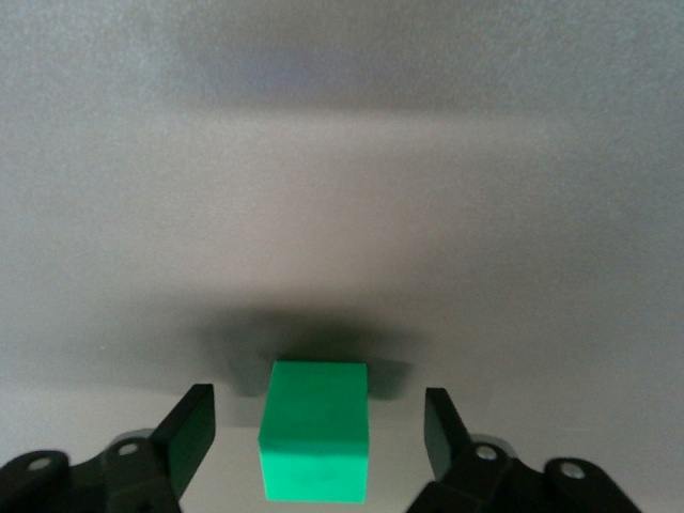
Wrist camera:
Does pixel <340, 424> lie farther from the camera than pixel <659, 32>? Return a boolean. True
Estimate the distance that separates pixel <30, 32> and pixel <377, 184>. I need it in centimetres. 9 cm
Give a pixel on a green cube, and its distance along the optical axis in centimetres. <316, 445>, 12 cm
